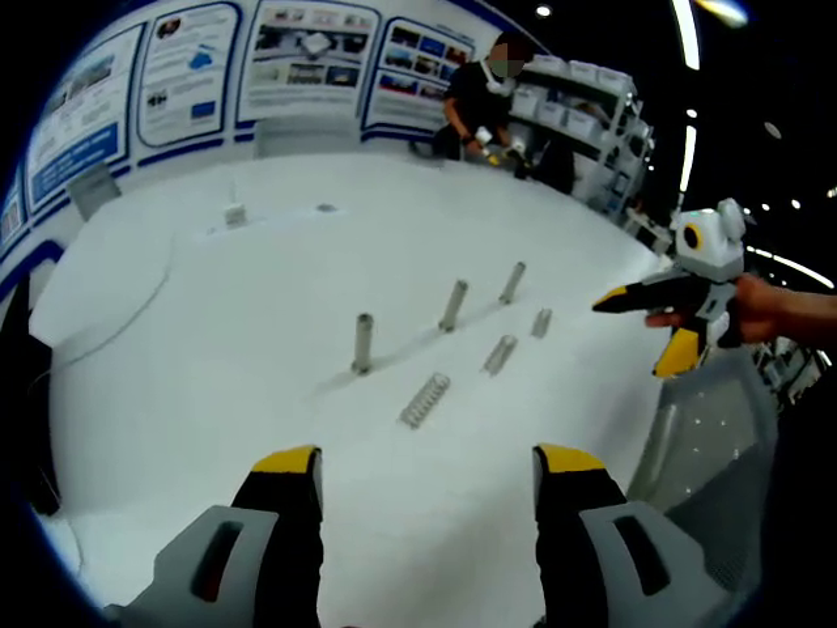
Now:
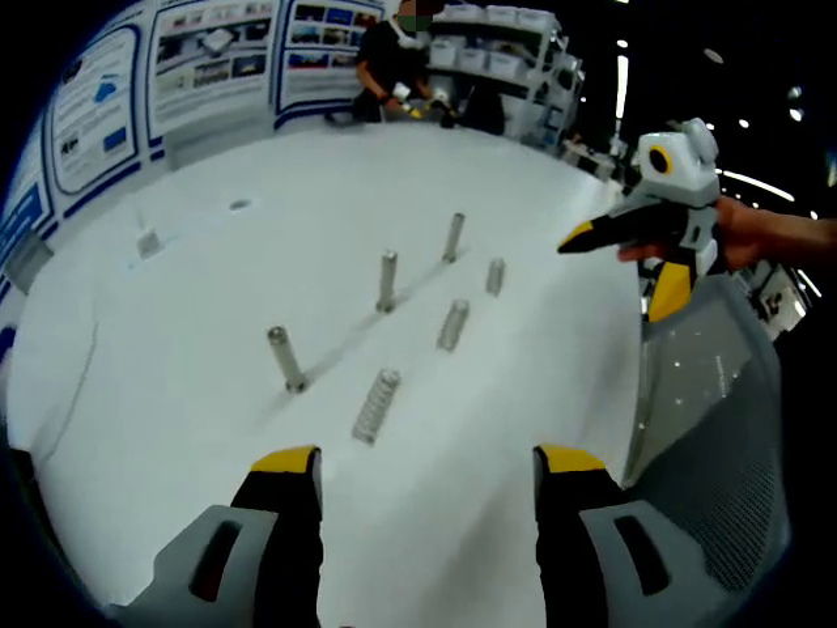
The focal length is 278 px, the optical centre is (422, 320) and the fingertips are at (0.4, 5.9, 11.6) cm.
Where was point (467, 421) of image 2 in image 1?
[496, 432]
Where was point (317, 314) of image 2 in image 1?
[387, 318]
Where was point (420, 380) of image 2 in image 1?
[464, 391]
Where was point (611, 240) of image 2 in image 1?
[640, 305]
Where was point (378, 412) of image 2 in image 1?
[426, 406]
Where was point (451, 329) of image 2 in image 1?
[497, 357]
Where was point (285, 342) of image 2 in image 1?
[370, 327]
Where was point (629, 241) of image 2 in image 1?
[656, 308]
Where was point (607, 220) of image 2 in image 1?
[640, 287]
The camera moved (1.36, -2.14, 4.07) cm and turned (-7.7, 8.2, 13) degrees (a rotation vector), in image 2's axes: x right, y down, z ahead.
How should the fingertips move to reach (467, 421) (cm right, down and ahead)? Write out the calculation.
Match in image 1: (496, 432)
Lens distortion: small
Corrected for the turn = (496, 432) rotated by (7.7, -8.2, -13) degrees = (470, 375)
Disparity in y = 375 - 421 = -46 px
Pixels from centre = 375 - 320 = 55 px
Depth = (focal length × move down - pixels from centre × move ahead) / disparity = (278 × (-2.14) - 55 × 4.07) / (-46) = (-594.92 - 223.85) / (-46) = -818.77 / (-46) = 17.8 cm
Right of the camera ≈ 3.0 cm
Down from the camera ≈ 6.9 cm
From the fingertips = (right, down, depth) - fingertips = (3.0, 6.9, 17.8) - (0.4, 5.9, 11.6) = (2.6, 1.0, 6.2) cm
Is that point where the fingertips would close? no
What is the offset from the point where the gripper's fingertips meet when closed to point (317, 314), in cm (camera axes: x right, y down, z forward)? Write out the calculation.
Match in image 1: (387, 318)
Lens distortion: too large to triangulate
Depth ≈ 23.2 cm
Right of the camera ≈ -9.3 cm
Down from the camera ≈ -0.5 cm
From the fingertips = (right, down, depth) - fingertips = (-9.3, -0.5, 23.2) - (0.4, 5.9, 11.6) = (-9.7, -6.4, 11.6) cm
Is that point where the fingertips would close? no
